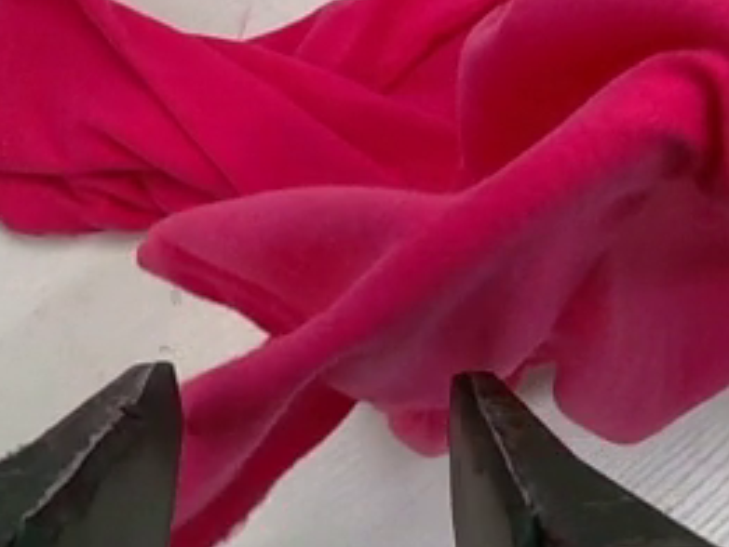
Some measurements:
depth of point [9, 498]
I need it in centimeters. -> 9.6 centimeters.
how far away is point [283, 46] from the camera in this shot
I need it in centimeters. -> Roughly 41.1 centimeters.
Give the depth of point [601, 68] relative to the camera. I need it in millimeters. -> About 160 millimeters.
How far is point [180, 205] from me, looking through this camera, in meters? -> Depth: 0.397 meters.
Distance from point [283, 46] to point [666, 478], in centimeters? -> The distance is about 21.2 centimeters.
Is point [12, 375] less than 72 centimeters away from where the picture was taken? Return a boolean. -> true
